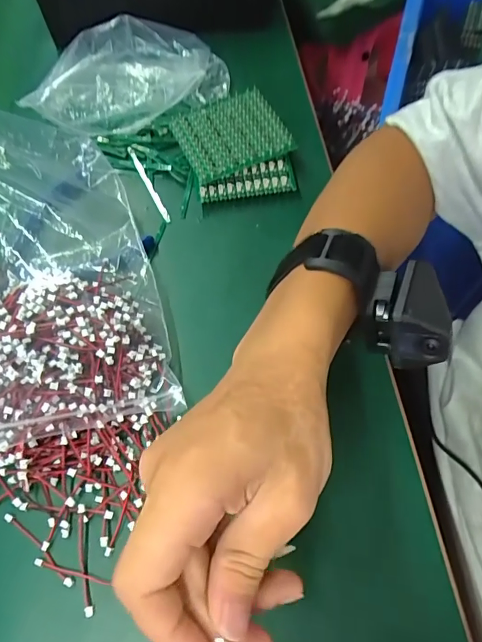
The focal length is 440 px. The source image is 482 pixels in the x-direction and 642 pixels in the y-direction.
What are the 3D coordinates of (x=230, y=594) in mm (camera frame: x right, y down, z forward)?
(-4, 101, 162)

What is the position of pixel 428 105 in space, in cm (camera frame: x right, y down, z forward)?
(12.6, -14.4, 29.6)

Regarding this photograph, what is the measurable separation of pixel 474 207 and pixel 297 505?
24.0 centimetres

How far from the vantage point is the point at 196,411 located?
0.18 metres

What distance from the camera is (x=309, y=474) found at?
0.17 m

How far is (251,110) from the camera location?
0.39 metres

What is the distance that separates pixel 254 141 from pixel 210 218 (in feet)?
0.25

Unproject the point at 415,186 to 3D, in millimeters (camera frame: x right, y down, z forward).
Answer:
(127, -98, 319)

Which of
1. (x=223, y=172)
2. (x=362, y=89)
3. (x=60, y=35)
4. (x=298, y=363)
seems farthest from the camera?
(x=362, y=89)

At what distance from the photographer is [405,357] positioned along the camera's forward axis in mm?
225

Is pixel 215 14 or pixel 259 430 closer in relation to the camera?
pixel 259 430

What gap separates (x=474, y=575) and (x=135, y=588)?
1.066ft

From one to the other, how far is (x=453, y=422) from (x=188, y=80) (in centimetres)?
38.4

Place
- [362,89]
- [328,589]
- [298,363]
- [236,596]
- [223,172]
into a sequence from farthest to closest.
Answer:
[362,89], [223,172], [328,589], [298,363], [236,596]

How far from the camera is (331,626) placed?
0.24 m

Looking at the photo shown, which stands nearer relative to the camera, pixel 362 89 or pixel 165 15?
pixel 165 15

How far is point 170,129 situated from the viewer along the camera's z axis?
1.302ft

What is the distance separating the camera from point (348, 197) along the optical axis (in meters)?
0.33

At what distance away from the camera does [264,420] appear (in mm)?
169

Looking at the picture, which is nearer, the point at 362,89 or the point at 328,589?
the point at 328,589

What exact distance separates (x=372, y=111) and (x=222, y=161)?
63.8cm

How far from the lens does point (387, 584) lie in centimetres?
23.6

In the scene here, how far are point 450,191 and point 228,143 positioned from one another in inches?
7.23
